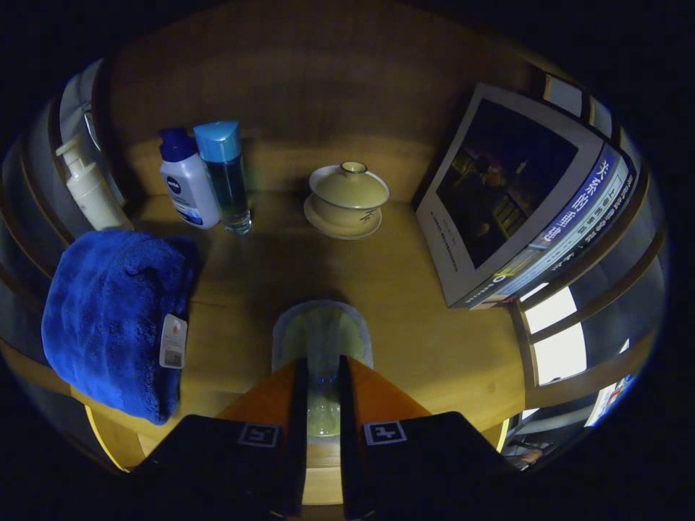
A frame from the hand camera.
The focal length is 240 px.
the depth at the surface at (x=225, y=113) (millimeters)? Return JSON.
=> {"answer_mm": 192}
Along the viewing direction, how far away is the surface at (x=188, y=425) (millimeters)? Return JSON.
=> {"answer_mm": 45}
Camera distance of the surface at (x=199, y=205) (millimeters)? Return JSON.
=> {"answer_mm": 210}
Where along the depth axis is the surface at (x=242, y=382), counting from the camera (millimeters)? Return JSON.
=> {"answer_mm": 161}
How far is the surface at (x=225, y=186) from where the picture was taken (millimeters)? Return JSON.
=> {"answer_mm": 195}
